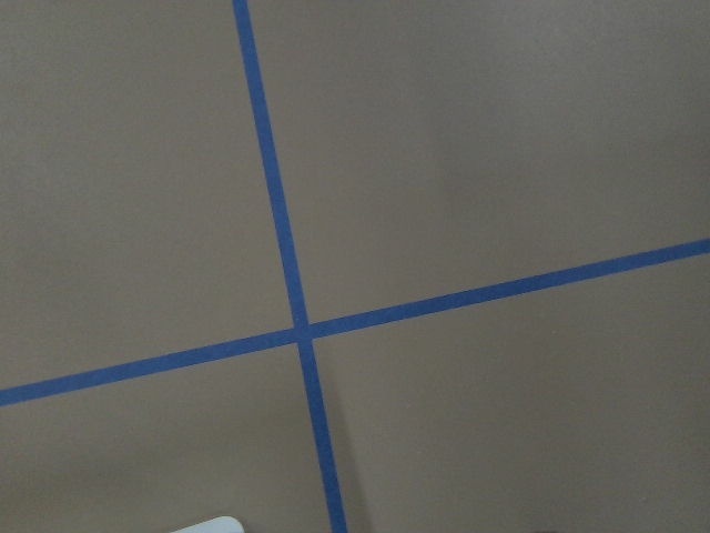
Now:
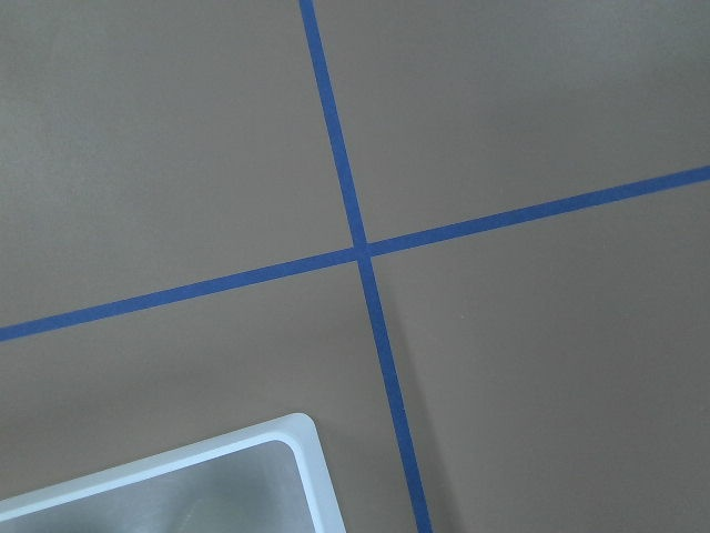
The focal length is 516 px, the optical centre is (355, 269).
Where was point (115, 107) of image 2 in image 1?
[24, 158]
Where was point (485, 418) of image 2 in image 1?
[429, 516]
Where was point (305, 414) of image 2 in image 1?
[233, 518]
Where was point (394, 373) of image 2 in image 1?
[334, 468]
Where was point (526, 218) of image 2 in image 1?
[476, 302]
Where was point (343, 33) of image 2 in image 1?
[290, 94]
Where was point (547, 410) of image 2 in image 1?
[493, 506]
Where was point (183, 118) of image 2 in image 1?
[105, 175]
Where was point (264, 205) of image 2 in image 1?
[195, 279]
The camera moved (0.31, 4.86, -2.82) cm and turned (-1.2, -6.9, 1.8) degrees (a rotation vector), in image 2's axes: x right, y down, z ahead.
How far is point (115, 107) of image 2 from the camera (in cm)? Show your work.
Match in image 1: (24, 158)
Lens distortion: small
Without the rotation = (24, 158) rotated by (1.2, 6.9, -1.8) degrees = (101, 163)
Shift in y = 163 - 107 = 56 px
Pixels from centre = 163 - 269 = -106 px
Depth = (focal length * move down - pixels from centre * move ahead) / shift = (516 * 4.86 - (-106) * (-2.82)) / 56 = (2507.76 - 298.92) / 56 = 2208.84 / 56 = 39.4 cm
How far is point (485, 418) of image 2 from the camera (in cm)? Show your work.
Match in image 1: (429, 516)
Lens distortion: small
Without the rotation = (429, 516) rotated by (1.2, 6.9, -1.8) degrees = (501, 506)
Shift in y = 506 - 418 = 88 px
Pixels from centre = 506 - 269 = 237 px
Depth = (focal length * move down - pixels from centre * move ahead) / shift = (516 * 4.86 - 237 * (-2.82)) / 88 = (2507.76 - (-668.34)) / 88 = 3176.1 / 88 = 36.1 cm
